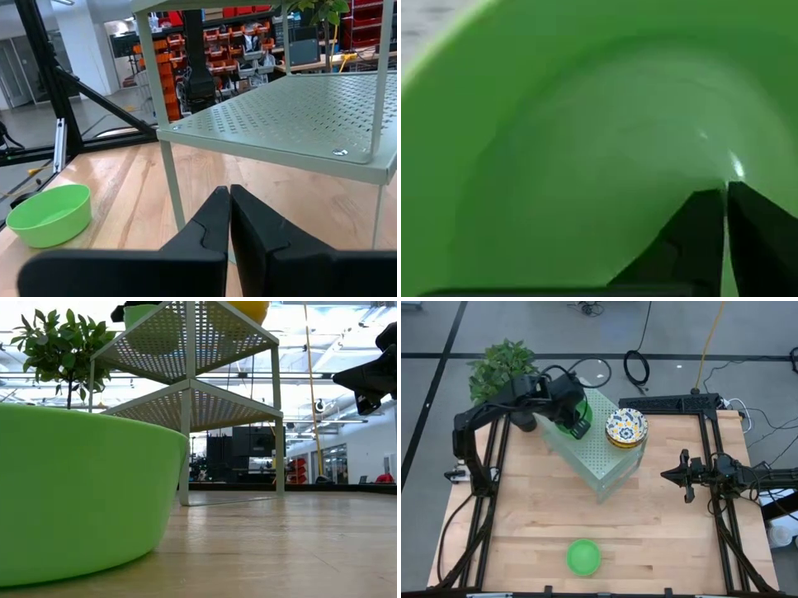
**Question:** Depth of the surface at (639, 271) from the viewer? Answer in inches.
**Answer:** 2.5

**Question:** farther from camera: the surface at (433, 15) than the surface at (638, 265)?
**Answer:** Yes

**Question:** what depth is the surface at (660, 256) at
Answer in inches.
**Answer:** 2.6

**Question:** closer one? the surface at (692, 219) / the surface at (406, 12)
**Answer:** surface at (692, 219)

